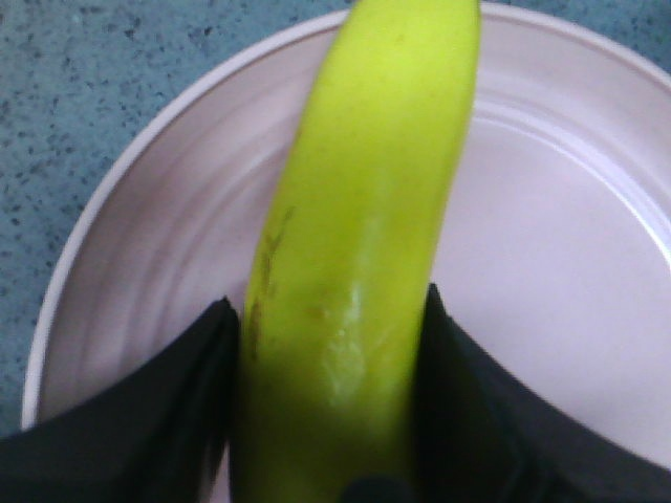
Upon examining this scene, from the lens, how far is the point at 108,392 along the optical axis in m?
0.081

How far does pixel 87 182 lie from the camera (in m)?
0.148

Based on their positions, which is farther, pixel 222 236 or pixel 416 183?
pixel 222 236

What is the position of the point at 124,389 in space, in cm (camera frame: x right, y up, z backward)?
(-3.3, -2.5, -8.1)

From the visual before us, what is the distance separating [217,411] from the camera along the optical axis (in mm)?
100

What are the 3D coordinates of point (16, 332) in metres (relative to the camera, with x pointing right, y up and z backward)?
(-0.085, -0.028, -0.138)

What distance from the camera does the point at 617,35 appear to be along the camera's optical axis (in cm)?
17.6

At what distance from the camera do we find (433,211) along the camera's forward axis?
118mm

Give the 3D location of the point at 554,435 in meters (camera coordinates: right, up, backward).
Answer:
(0.031, -0.029, -0.073)

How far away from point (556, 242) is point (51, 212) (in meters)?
0.145

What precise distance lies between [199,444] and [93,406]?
2.1 cm

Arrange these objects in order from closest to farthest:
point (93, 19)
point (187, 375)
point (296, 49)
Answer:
point (187, 375), point (296, 49), point (93, 19)

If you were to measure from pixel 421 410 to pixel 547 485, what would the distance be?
0.158ft

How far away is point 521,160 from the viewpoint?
154 mm

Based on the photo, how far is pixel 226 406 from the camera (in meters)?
0.108

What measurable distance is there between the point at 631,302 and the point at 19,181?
0.586 feet

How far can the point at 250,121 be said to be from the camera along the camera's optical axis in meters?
0.138

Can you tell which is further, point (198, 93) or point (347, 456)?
point (198, 93)

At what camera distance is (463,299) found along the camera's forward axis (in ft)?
0.483

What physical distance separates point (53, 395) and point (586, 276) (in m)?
0.143

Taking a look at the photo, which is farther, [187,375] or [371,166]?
[371,166]

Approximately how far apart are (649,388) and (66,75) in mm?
192

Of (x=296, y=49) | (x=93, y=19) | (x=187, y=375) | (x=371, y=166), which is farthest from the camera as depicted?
(x=93, y=19)
